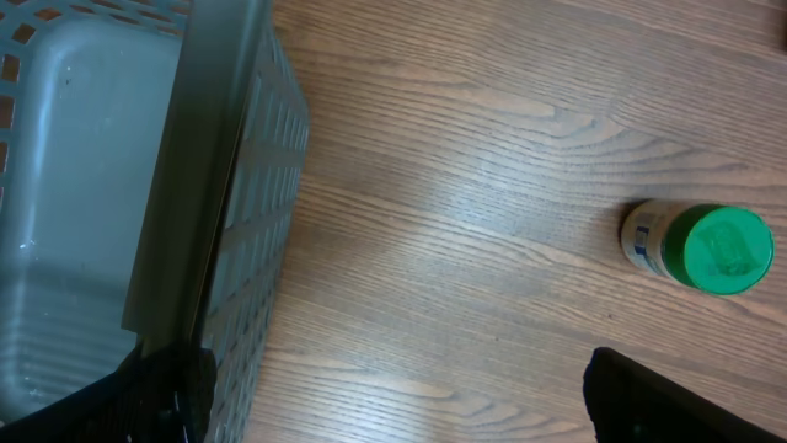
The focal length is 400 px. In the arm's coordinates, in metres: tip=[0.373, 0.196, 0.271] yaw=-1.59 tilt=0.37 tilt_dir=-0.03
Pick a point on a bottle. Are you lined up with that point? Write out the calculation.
Bottle: pixel (703, 244)
Where the gripper would land: (392, 232)
Offset right in the image ≈ 0.225 m
Offset up in the image ≈ 0.003 m
Image right, in the arm's axes = (cos(yaw), sin(yaw)) = (cos(-1.59), sin(-1.59)) = (-0.019, -1.000)
Image up, in the arm's axes = (-sin(yaw), cos(yaw)) = (1.000, -0.019)
Move = offset right * image right + offset up * image up = 0.225 * (-0.019, -1.000) + 0.003 * (1.000, -0.019) = (-0.001, -0.225) m
New position = tip + move = (0.373, 0.196) + (-0.001, -0.225) = (0.372, -0.029) m
Distance to move = sqrt((-0.001)^2 + (-0.225)^2) = 0.225 m
Lined up (within 0.02 m)? 0.225 >= 0.02, so no
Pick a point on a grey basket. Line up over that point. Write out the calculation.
Grey basket: pixel (170, 272)
Where the gripper would land: (392, 232)
Offset right in the image ≈ -0.056 m
Offset up in the image ≈ 0.020 m, ignoring height (the point only appears below the landing spot because of the viewpoint)
Image right, in the arm's axes = (cos(yaw), sin(yaw)) = (cos(-1.59), sin(-1.59)) = (-0.019, -1.000)
Image up, in the arm's axes = (-sin(yaw), cos(yaw)) = (1.000, -0.019)
Move = offset right * image right + offset up * image up = -0.056 * (-0.019, -1.000) + 0.020 * (1.000, -0.019) = (0.021, 0.056) m
New position = tip + move = (0.373, 0.196) + (0.021, 0.056) = (0.394, 0.252) m
Distance to move = sqrt(0.021^2 + 0.056^2) = 0.060 m
Already lined up (within 0.02 m)? 0.060 >= 0.02, so no
